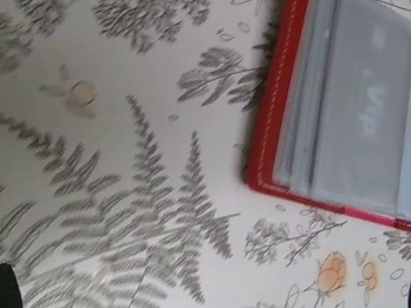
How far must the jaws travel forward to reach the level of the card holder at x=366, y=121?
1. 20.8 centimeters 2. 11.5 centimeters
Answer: 2.
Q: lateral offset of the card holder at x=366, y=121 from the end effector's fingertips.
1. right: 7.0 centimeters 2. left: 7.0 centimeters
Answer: 1.
